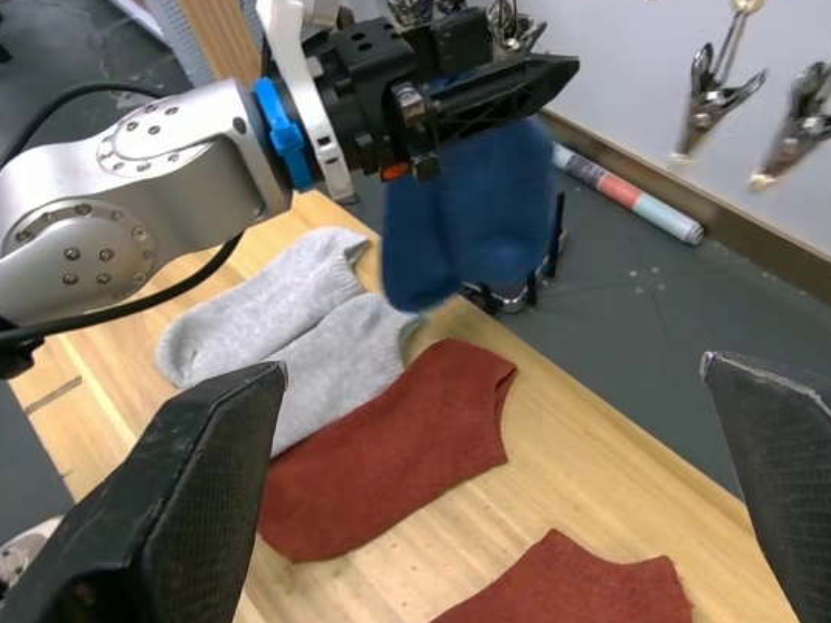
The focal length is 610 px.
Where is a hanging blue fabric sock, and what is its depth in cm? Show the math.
Pixel: (459, 214)
Edges: (383, 232), (555, 199)
Apparent size = √((555 − 383)² + (232 − 199)²) = 175 px
Actual size ≈ 10.7 cm
Depth = focal length × actual size / apparent size = 610 × 10.7 / 175 = 37.3 cm
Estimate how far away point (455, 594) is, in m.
0.334
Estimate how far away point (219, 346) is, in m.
0.447
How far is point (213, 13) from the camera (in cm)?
51.4
